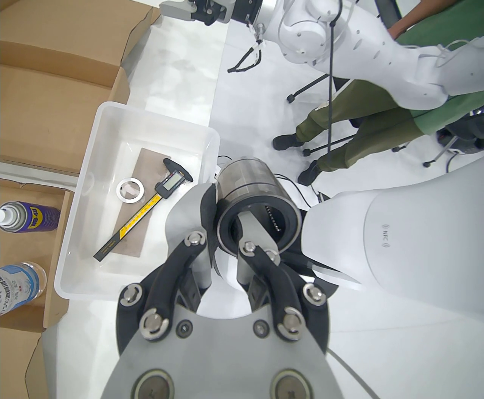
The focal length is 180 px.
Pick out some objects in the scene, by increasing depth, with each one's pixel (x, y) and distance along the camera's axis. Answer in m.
white plastic bin: [119, 132], 0.343 m
digital caliper: [164, 189], 0.359 m

